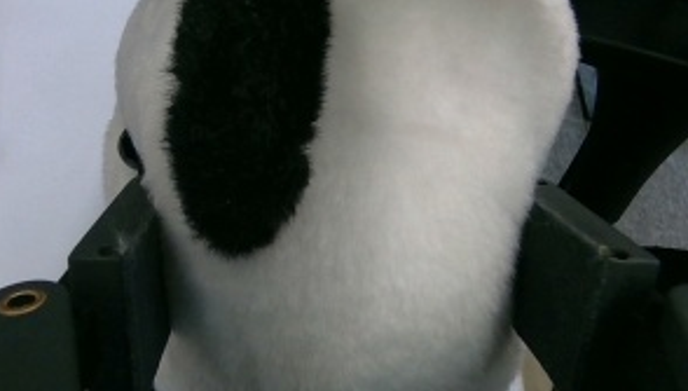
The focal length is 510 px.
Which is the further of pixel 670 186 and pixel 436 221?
pixel 670 186

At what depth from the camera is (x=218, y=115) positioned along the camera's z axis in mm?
76

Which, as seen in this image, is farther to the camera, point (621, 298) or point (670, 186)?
point (670, 186)

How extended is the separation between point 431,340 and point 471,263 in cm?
1.3

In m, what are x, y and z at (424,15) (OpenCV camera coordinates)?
(0.012, -0.027, 0.076)

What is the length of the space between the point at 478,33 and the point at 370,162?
25 mm

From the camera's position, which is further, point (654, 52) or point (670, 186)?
point (670, 186)

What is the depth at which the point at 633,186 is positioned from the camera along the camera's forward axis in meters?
0.503

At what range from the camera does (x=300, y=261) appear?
7.7 centimetres

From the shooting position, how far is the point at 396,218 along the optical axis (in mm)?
77

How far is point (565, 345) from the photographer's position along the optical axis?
79 mm

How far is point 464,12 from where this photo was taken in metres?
0.077

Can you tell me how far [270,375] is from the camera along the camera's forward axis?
3.20 inches

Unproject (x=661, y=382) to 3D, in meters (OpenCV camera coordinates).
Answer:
(0.039, 0.023, 0.069)

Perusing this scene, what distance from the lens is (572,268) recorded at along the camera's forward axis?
77 mm

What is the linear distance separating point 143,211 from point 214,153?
0.016m

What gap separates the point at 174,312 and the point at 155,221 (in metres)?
0.017

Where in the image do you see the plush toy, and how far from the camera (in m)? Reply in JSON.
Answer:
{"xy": [380, 176], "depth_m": 0.076}
